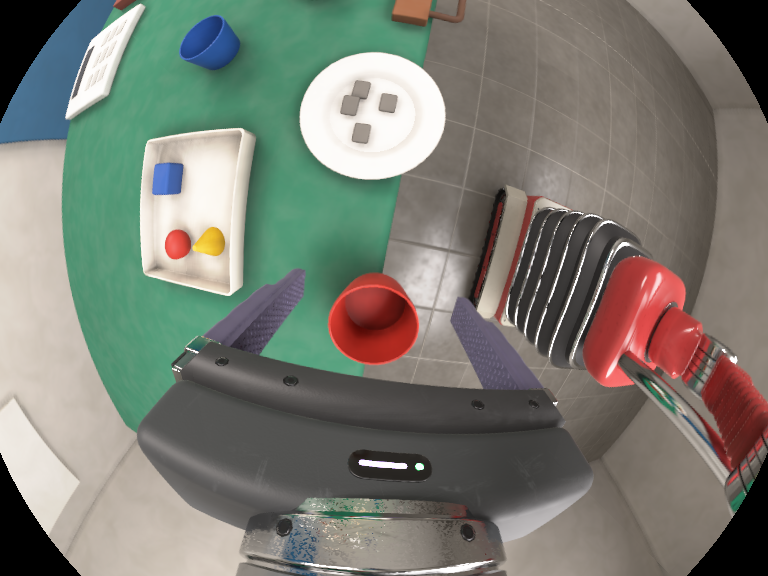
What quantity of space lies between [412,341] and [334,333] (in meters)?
0.10

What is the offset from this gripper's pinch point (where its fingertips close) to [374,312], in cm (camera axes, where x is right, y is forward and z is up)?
(-1.1, 16.5, -2.9)

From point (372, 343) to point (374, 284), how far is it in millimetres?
111

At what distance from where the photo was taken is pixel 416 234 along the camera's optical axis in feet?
3.63

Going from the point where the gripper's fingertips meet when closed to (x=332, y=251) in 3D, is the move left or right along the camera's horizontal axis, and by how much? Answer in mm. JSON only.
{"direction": "left", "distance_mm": 69}

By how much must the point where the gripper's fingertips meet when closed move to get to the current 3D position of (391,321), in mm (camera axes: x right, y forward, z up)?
(14, 170, -44)

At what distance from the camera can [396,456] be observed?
4.9 centimetres

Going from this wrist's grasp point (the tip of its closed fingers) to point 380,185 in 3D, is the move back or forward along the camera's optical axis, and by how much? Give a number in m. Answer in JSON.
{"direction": "forward", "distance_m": 0.107}

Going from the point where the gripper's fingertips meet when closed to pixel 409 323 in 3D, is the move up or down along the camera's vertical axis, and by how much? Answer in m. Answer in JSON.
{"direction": "down", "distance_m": 0.041}

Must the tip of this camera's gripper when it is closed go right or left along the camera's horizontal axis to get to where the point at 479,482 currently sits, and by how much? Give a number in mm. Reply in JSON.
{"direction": "right", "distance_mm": 25}

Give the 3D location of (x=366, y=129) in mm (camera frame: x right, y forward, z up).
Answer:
(-22, 278, 203)

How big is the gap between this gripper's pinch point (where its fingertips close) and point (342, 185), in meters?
0.19

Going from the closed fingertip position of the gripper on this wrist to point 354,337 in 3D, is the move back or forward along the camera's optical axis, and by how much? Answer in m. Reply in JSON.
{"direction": "forward", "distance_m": 0.143}

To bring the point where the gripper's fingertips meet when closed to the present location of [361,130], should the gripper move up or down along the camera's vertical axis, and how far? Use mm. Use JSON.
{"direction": "up", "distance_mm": 209}

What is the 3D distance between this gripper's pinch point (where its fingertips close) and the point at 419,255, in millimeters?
960

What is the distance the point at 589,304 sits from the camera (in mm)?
513

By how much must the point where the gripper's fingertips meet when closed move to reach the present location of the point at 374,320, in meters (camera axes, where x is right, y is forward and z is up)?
(-0.011, 0.169, -0.042)

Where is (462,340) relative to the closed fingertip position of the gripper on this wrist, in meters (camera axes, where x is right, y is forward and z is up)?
(0.062, -0.029, -0.032)

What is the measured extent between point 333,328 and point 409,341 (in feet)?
0.32

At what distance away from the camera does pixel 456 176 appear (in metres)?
1.02
